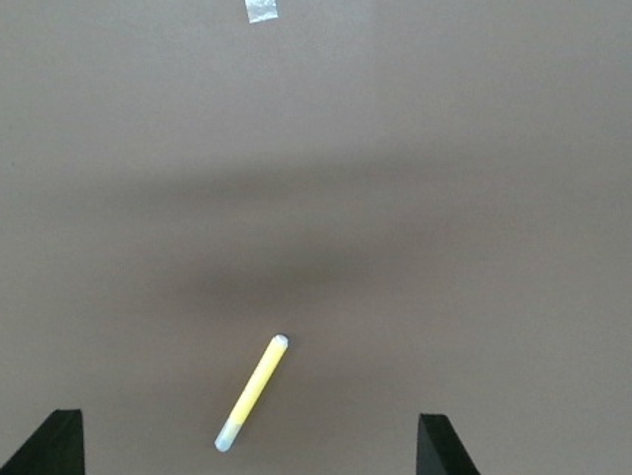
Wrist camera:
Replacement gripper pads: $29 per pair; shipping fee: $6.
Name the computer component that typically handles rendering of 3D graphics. The graphics card (GPU)
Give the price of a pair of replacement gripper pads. $29 per pair
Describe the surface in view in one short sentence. It is a plain, smooth, grey-brown surface with soft shadows on it.
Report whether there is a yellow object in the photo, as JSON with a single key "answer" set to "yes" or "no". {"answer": "yes"}
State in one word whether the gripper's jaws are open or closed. Open
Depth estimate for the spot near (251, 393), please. around 54.0 centimetres
